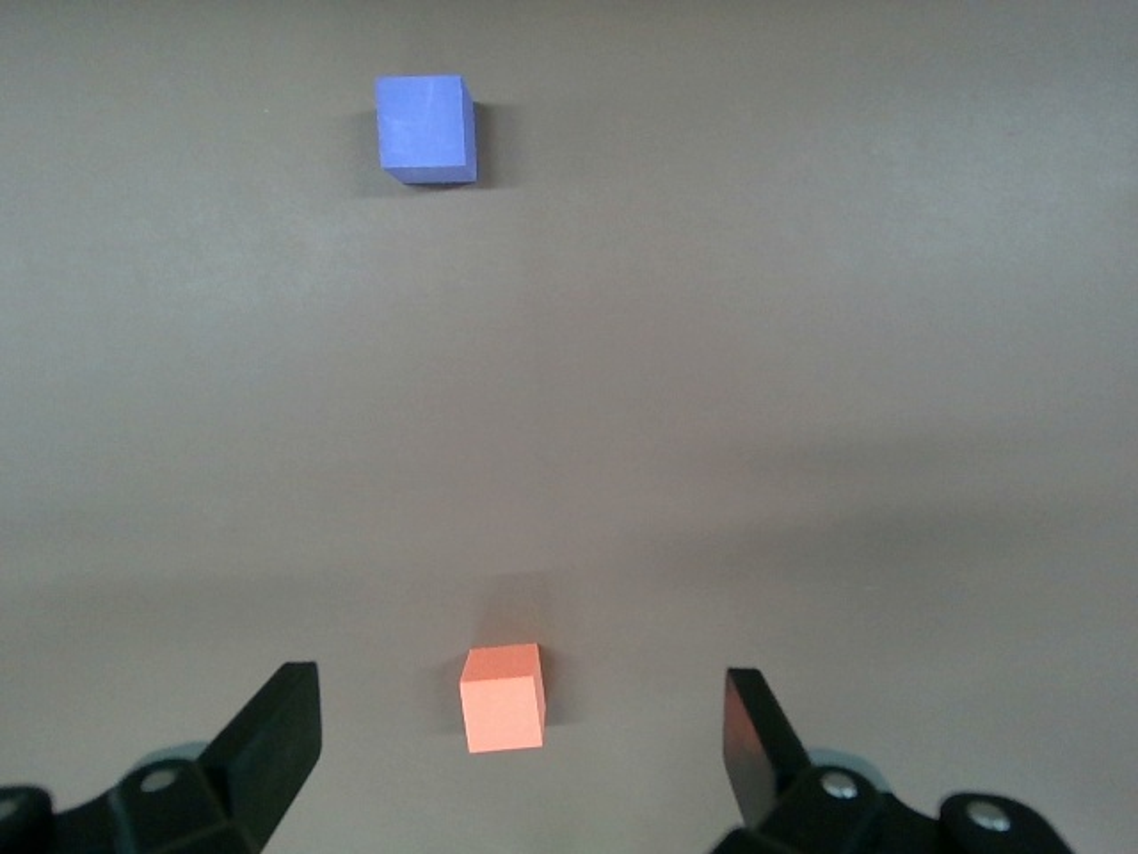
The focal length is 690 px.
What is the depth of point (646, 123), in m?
0.53
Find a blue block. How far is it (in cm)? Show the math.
Pixel: (424, 114)
Endpoints: (379, 131), (473, 128)
Size in the image = √((473 - 379)² + (131 - 128)²) = 94 px
Physical size ≈ 6.5 cm
Distance = focal length · physical size / size in the image = 690 · 6.5 / 94 = 47.7 cm
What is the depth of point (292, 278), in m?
0.55
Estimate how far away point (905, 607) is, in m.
0.60
